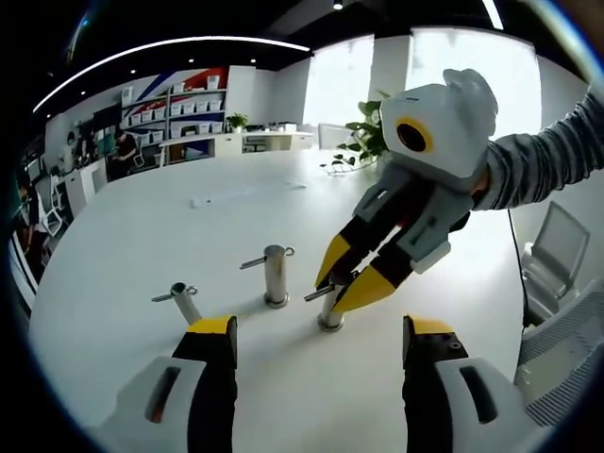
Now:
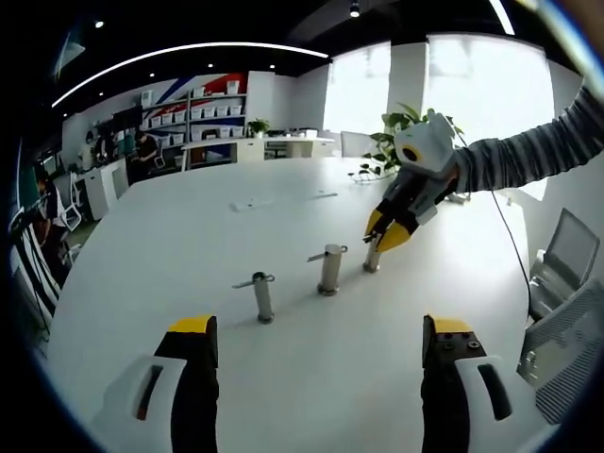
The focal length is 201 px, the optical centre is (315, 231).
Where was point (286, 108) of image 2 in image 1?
[266, 102]
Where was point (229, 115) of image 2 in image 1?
[209, 111]
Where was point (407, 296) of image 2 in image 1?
[377, 306]
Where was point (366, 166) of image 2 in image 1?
[340, 157]
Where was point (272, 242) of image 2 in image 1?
[223, 241]
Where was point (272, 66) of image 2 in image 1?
[253, 60]
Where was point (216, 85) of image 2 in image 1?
[196, 80]
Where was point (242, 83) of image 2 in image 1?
[222, 78]
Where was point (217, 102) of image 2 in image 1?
[197, 97]
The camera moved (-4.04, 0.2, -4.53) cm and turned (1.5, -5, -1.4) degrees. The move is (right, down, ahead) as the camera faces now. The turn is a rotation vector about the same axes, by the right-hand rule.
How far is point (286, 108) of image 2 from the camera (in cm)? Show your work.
Same point in image 1: (266, 102)
Lens distortion: too large to triangulate
Depth by eye ≈ 472.8 cm
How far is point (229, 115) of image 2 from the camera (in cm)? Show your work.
Same point in image 1: (209, 111)
Lens distortion: too large to triangulate
Depth by eye ≈ 400.1 cm
